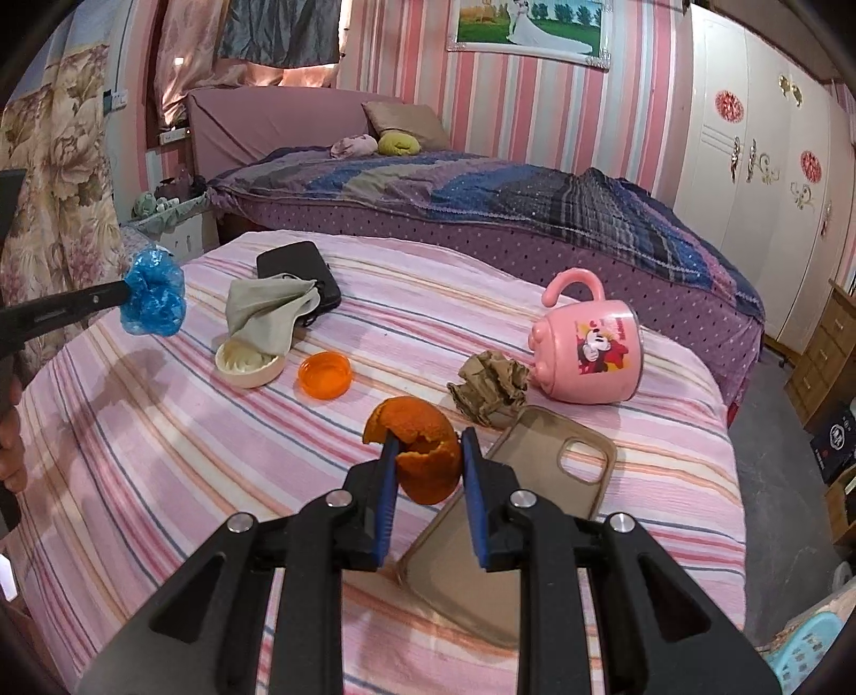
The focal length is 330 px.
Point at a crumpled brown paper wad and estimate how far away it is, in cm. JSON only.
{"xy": [489, 388], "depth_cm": 21.2}
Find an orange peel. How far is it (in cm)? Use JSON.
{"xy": [422, 454], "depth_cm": 10.5}
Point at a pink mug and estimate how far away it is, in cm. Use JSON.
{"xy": [586, 349], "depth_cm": 19.7}
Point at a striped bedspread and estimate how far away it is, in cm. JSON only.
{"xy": [160, 454], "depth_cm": 16.2}
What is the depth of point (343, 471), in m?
0.18
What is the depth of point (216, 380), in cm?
22.6
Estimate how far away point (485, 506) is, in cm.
7.5
